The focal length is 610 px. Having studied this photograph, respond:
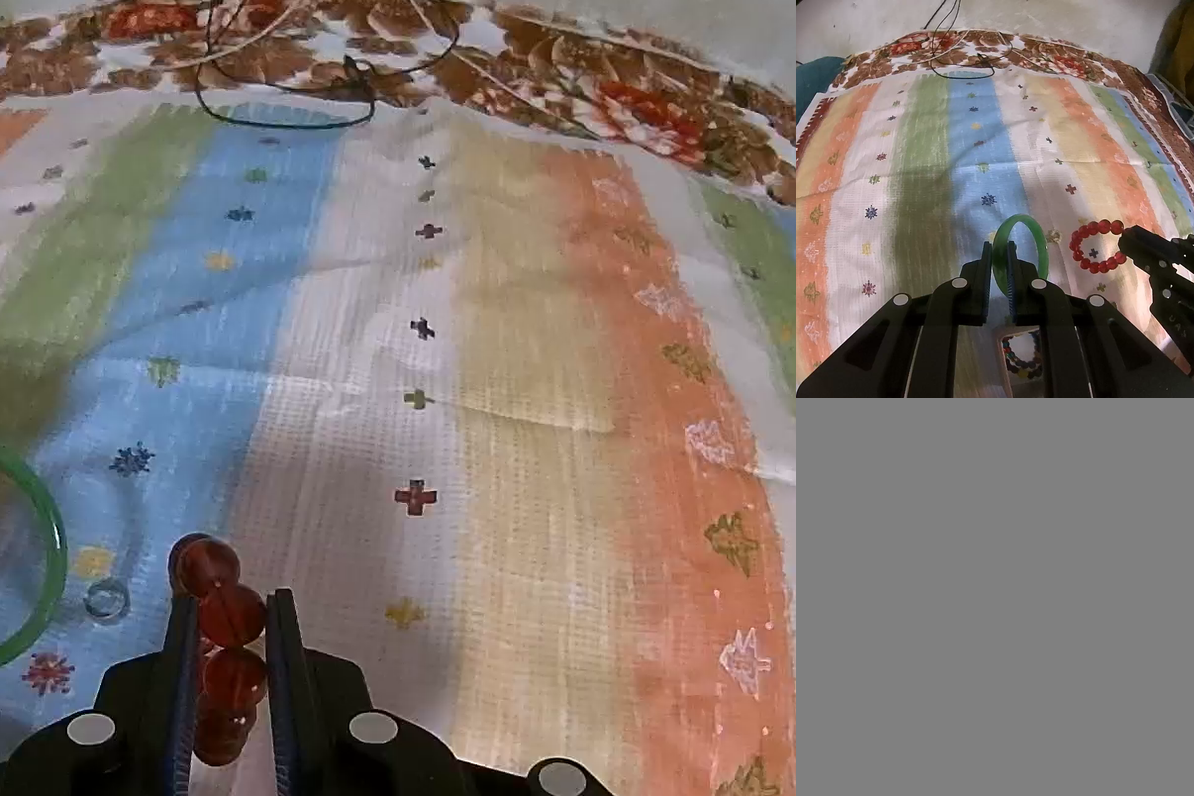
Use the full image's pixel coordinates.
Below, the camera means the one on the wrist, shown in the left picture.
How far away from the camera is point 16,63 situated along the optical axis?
64.3 centimetres

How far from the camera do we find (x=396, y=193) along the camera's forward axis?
477 millimetres

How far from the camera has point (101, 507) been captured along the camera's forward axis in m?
0.262

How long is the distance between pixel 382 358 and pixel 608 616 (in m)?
0.184

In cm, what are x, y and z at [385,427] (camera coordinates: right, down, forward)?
(-0.6, 1.5, 31.4)

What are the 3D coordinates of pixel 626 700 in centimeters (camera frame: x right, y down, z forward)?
(11.1, 12.8, 23.8)

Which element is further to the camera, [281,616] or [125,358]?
[125,358]

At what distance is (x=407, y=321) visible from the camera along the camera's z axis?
1.210ft

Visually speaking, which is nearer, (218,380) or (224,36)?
(218,380)

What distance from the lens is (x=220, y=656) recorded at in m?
0.112

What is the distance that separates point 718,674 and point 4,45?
107.7cm

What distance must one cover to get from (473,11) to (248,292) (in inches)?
24.27

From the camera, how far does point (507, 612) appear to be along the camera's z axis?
0.257 meters

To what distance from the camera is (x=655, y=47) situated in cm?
76.0

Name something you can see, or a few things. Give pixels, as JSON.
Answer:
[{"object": "red bead bracelet", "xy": [225, 604]}, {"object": "small clear ring", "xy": [105, 602]}]

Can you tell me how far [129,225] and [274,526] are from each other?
0.282m

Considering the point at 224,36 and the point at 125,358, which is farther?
the point at 224,36

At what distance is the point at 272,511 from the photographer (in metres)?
0.273
